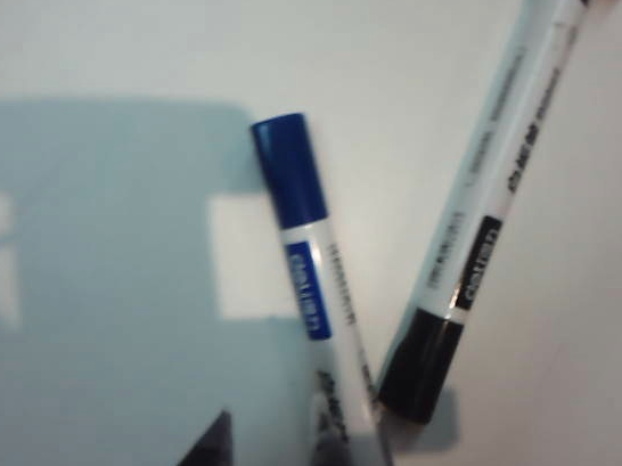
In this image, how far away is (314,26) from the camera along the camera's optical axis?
0.158m

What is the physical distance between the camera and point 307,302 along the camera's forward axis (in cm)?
14.9

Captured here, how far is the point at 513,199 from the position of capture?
0.167 m

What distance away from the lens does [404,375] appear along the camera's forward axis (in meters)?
0.154

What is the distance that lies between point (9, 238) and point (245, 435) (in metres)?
0.090

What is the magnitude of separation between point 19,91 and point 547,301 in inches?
6.83

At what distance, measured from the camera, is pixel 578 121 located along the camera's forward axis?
0.553 ft

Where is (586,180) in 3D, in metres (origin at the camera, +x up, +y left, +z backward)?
(0.017, -0.091, -0.170)

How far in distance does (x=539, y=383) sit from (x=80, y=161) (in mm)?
160

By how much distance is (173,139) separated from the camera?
0.155m

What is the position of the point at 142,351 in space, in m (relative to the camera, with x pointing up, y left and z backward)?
(-0.035, 0.050, -0.155)

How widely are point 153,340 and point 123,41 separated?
8.8 centimetres

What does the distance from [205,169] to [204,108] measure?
0.018 metres

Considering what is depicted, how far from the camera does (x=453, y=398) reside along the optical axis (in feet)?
0.548

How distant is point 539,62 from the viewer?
154mm

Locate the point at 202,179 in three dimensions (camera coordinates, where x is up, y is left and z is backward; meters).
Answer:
(0.016, 0.033, -0.156)

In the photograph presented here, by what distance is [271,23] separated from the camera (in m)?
0.157

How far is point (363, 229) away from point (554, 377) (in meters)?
0.081
